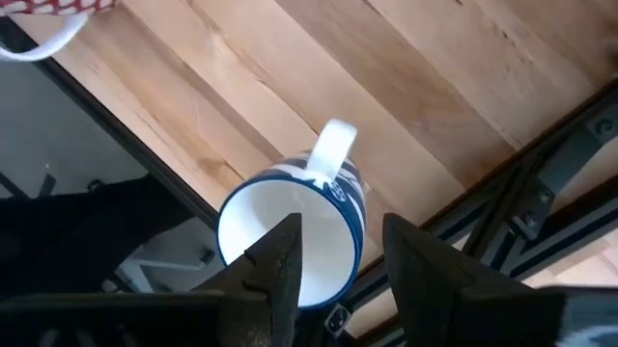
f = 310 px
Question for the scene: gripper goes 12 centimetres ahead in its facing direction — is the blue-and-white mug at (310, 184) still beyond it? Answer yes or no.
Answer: No
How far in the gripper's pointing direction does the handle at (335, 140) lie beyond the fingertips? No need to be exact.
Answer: 6 centimetres
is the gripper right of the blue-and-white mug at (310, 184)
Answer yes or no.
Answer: Yes
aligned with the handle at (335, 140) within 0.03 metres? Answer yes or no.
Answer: Yes
